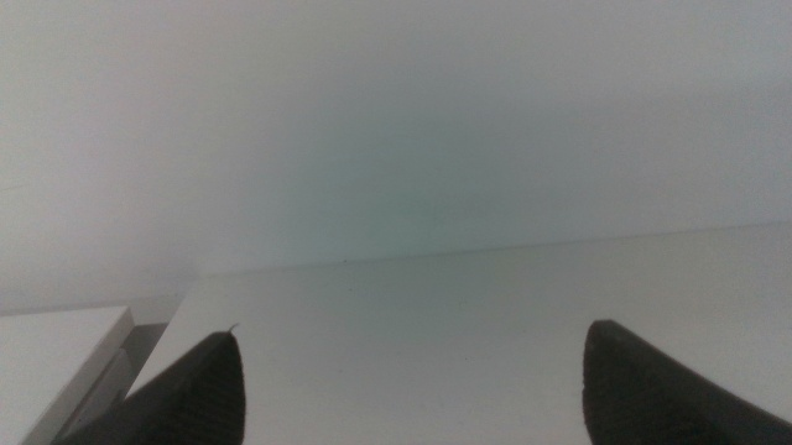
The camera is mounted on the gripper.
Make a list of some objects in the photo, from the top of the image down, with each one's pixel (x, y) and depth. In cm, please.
- white cabinet: [482, 347]; 48.7 cm
- white cabinet: [50, 362]; 51.2 cm

